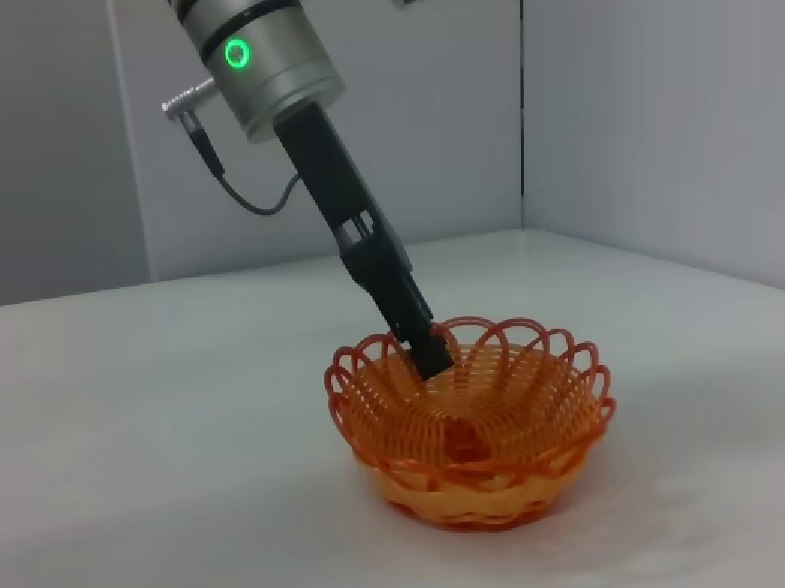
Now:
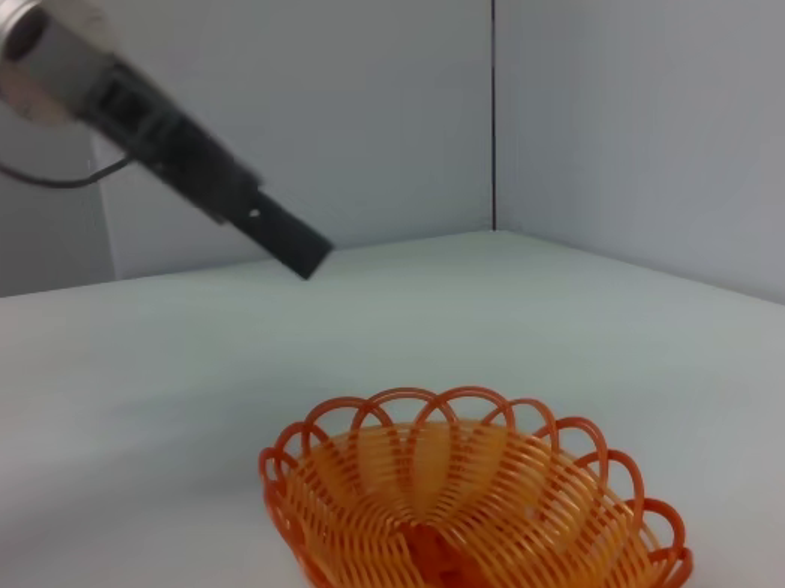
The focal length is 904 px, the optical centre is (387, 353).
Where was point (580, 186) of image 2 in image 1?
[610, 183]
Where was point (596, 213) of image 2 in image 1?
[627, 210]
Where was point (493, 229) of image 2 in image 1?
[523, 228]
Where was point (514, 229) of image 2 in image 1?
[544, 228]
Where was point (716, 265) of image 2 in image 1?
[749, 260]
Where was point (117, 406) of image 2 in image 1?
[163, 399]
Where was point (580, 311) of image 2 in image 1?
[613, 307]
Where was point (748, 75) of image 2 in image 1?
[780, 71]
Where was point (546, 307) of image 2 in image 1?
[579, 303]
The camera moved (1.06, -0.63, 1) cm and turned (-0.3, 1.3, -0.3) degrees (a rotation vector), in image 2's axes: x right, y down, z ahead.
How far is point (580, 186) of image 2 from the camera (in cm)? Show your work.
Same point in image 1: (610, 183)
Lens distortion: small
With the camera's turn undone = (610, 183) rotated by (0.3, -1.3, 0.3) degrees = (589, 180)
Parallax in x = 589 - 580 = 9 px, too small to triangulate
Depth by eye ≈ 88.3 cm
